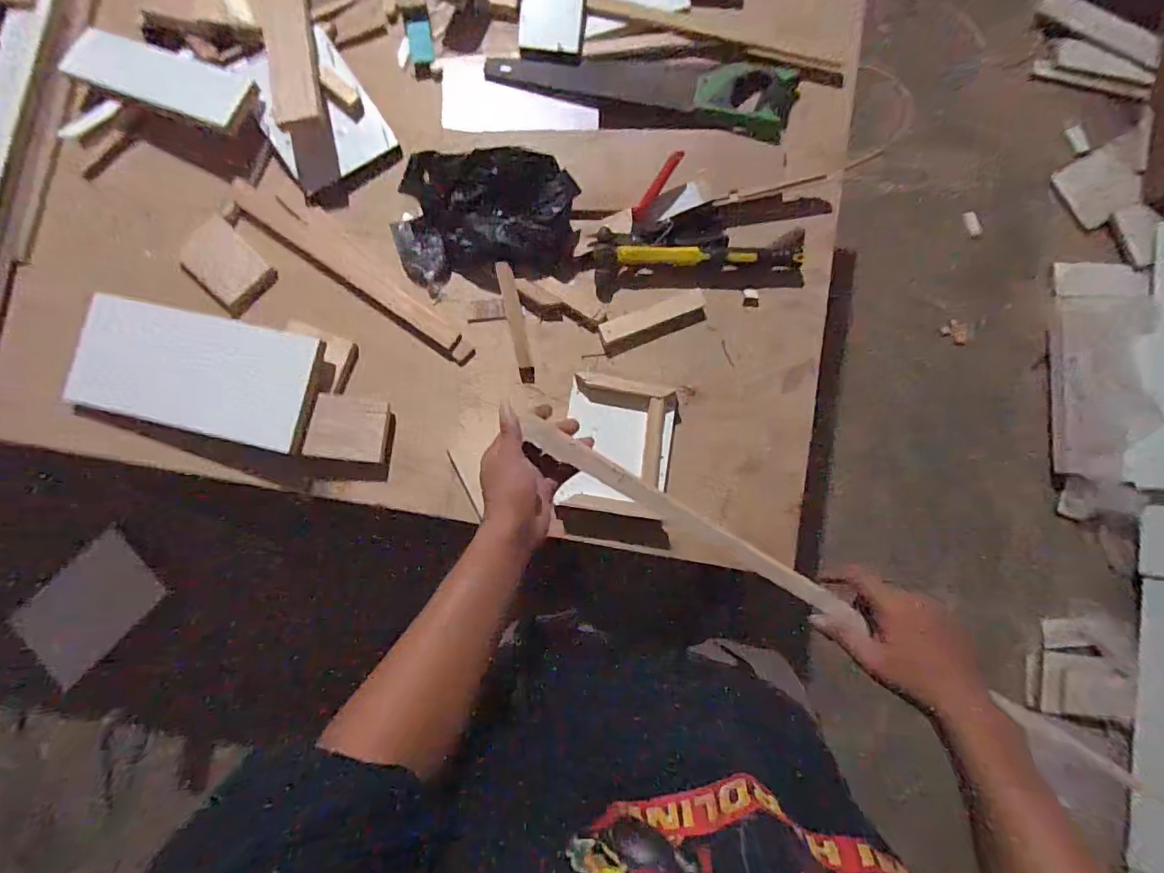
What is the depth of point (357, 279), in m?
0.720
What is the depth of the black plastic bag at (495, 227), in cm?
71.4
